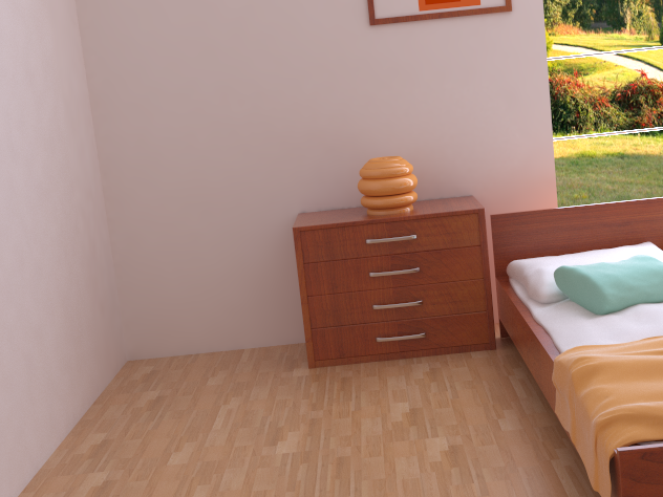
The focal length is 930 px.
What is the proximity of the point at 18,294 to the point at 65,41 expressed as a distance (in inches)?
50.9

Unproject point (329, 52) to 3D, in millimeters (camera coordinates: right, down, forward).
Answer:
(-7, -887, 4192)

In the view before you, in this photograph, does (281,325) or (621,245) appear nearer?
(621,245)

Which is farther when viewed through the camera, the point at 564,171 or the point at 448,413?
the point at 564,171

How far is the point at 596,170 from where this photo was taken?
6.33 metres

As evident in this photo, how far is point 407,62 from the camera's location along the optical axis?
419cm

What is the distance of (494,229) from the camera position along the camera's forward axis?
4.07m

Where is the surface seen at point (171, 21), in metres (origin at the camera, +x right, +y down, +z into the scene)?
(-0.72, -1.02, 4.18)

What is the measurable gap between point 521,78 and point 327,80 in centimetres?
89

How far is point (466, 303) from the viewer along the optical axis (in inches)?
156

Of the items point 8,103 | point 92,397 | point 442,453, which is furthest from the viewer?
point 92,397

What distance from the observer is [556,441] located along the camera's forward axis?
2.98 metres

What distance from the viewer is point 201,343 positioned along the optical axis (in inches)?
176

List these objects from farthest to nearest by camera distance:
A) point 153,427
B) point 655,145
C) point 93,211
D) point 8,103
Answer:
point 655,145
point 93,211
point 153,427
point 8,103

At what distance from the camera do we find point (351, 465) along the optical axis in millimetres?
2997

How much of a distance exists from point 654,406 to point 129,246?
2.75m

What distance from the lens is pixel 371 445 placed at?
3.14m

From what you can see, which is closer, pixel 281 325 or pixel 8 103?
pixel 8 103

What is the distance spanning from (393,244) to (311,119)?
0.75m

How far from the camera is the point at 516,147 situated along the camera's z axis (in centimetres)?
424

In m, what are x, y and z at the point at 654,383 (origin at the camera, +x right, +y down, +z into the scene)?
(0.87, 0.37, 2.50)

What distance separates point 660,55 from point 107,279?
4009 millimetres

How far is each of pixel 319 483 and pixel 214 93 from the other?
6.65 feet
